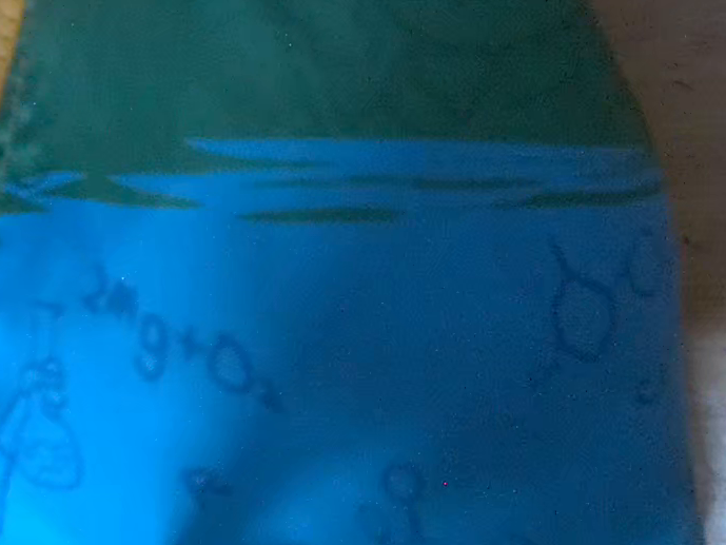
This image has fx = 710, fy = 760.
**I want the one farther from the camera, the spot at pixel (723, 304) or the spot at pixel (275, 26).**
the spot at pixel (723, 304)

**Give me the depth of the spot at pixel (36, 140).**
0.109 m

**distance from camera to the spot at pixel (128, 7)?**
0.107 m

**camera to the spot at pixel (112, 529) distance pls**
0.104 m

